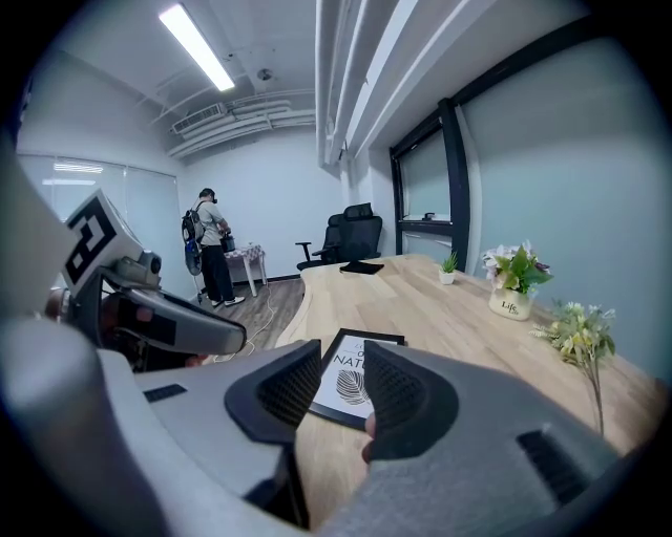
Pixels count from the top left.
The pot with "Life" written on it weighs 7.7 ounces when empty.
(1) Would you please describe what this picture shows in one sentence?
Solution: A gripper is held over a framed print on a wooden desk with plants and flowers, while someone wearing a backpack stands at a small table across the office.
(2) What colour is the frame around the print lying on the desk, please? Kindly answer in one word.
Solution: Black
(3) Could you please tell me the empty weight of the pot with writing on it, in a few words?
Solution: 7.7 ounces
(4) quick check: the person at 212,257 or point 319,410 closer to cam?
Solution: point 319,410
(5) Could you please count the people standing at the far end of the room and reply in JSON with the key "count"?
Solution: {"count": 1}
